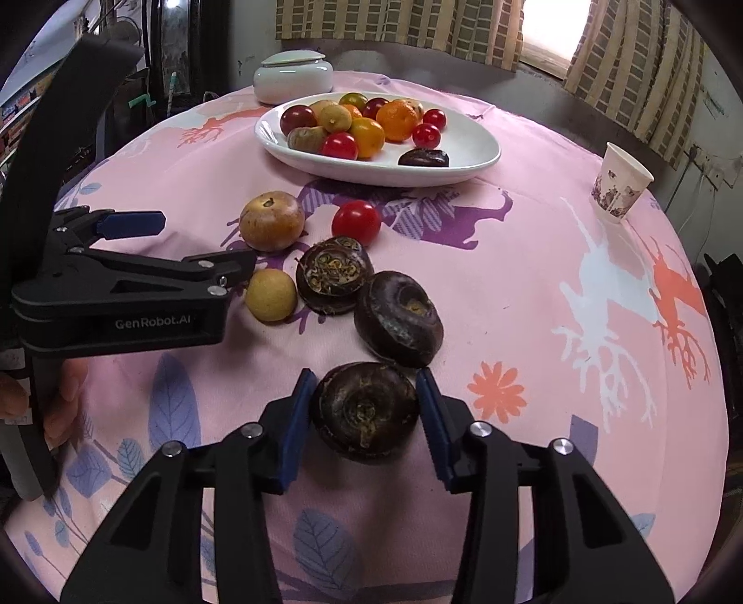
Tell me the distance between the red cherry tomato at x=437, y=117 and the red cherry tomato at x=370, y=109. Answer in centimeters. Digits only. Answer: 8.4
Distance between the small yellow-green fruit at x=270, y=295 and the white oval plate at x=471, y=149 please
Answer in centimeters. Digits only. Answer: 26.7
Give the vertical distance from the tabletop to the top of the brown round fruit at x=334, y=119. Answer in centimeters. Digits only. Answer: 5.5
